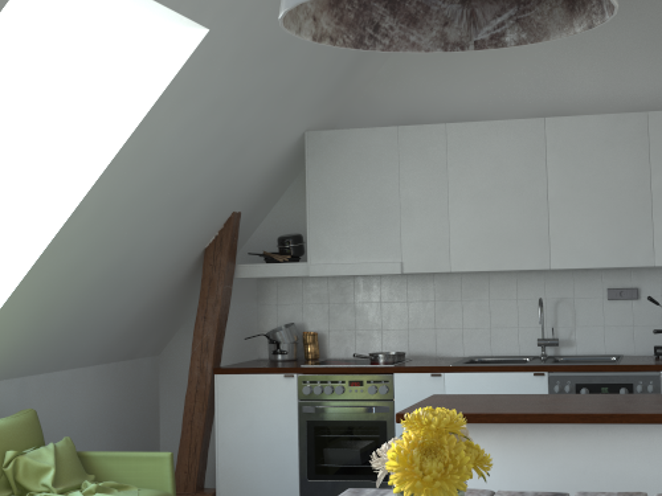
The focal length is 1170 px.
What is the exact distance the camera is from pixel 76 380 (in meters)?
6.99

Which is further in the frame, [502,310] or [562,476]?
[502,310]

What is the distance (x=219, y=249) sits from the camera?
732cm

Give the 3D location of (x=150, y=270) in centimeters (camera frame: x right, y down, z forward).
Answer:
(-104, 13, 686)

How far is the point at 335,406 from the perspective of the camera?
6958 mm

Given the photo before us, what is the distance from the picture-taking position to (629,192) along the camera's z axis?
6772 mm

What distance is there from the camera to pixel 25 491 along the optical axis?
219 inches

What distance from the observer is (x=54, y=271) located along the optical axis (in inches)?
230

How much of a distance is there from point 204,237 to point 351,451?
5.13ft

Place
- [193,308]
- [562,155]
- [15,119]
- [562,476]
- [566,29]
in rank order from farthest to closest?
[193,308] → [562,155] → [15,119] → [562,476] → [566,29]

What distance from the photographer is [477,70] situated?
7510mm

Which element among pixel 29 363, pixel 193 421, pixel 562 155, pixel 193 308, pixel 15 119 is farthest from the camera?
pixel 193 308

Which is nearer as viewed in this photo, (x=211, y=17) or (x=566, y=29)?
(x=566, y=29)

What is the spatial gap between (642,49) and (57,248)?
3.80 metres

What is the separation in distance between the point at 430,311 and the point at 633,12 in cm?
229

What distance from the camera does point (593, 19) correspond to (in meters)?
2.49

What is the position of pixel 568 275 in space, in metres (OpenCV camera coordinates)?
(1.49, 0.17, 7.32)

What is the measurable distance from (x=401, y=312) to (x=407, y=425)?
5186 millimetres

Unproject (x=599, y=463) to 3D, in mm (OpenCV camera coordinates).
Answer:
(979, 786, 4297)

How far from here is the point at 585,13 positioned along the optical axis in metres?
2.52

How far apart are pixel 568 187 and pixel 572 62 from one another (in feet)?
3.11

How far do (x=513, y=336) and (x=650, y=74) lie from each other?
1.86 m

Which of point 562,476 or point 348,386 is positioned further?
point 348,386
